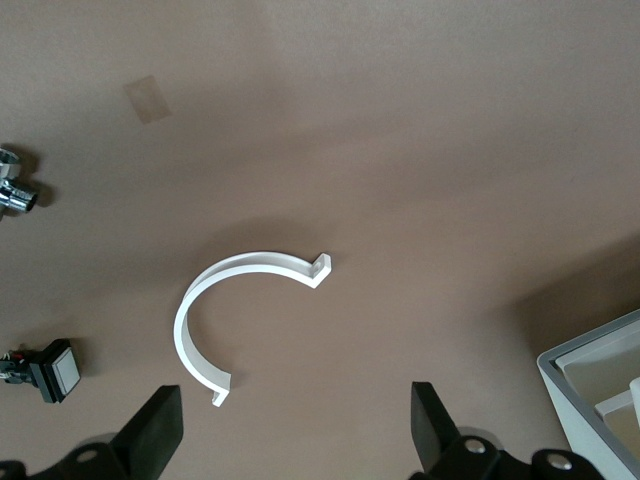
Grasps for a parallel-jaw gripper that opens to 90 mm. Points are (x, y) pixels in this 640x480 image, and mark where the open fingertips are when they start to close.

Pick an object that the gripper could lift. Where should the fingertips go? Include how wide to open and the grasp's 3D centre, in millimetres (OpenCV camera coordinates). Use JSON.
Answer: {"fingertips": [[48, 329], [73, 398]], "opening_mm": 87, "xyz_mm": [-253, 117, 372]}

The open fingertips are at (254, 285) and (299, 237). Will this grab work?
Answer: Yes

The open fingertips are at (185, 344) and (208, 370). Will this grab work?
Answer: No

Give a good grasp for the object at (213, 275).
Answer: [[178, 281], [208, 297]]

